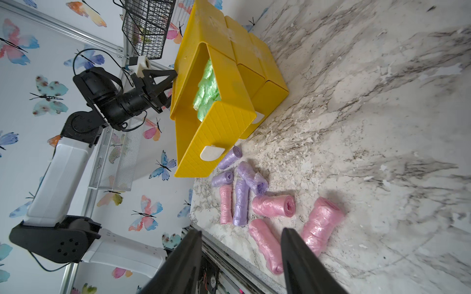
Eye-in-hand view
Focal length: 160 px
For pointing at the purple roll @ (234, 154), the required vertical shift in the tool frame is down.
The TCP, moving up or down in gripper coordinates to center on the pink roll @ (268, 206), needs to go 16.5 centimetres down.
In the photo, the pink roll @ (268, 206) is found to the right of the gripper.
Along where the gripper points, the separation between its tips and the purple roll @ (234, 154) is 36.8 centimetres.
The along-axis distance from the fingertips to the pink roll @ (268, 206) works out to 18.6 centimetres.
